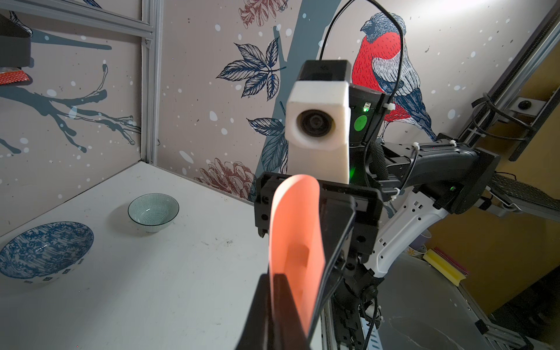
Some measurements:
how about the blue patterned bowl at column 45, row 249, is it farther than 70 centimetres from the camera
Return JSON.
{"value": false}
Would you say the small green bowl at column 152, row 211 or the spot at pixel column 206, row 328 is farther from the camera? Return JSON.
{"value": "small green bowl at column 152, row 211"}
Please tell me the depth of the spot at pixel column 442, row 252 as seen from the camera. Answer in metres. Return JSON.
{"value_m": 0.797}
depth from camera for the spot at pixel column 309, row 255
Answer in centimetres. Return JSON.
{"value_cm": 9.5}
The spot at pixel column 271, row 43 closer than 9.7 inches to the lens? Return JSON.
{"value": false}
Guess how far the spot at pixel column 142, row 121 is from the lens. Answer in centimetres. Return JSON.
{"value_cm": 72.2}
